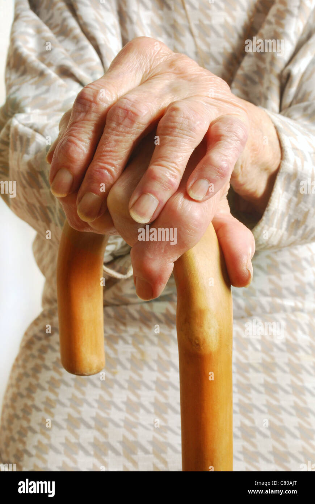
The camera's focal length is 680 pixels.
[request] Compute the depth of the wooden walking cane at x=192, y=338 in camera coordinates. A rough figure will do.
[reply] 34 centimeters
